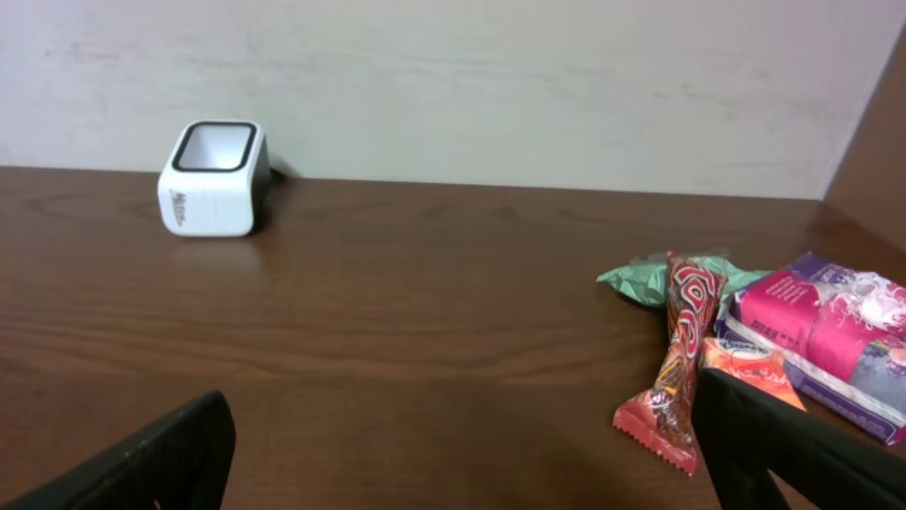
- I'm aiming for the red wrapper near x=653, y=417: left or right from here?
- Looks like right.
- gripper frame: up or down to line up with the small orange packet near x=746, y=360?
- In the gripper's own frame, pointing straight at the small orange packet near x=746, y=360 requires the gripper to move down.
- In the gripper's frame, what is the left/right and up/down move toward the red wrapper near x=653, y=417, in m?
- The alignment correction needed for the red wrapper near x=653, y=417 in the gripper frame is 0.12 metres to the right and 0.14 metres down.
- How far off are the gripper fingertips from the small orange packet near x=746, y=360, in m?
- My estimate: 0.30 metres.
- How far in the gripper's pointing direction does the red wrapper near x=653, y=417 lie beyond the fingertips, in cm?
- Roughly 14 centimetres.
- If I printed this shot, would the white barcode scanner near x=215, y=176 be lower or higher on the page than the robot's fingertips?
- In the shot, the white barcode scanner near x=215, y=176 appears higher than the robot's fingertips.
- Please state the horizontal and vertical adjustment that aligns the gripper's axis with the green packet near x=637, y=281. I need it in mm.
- Aligning the claw with the green packet near x=637, y=281 in the gripper's frame takes 161 millimetres to the right and 115 millimetres down.
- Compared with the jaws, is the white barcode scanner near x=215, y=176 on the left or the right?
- That's left.
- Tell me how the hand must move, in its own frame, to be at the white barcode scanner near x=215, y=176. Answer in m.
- It's 0.22 metres to the left, 0.04 metres down and 0.34 metres forward.
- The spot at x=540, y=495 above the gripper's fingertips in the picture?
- No.
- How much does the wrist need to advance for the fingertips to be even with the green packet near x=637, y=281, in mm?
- Close to 279 millimetres.
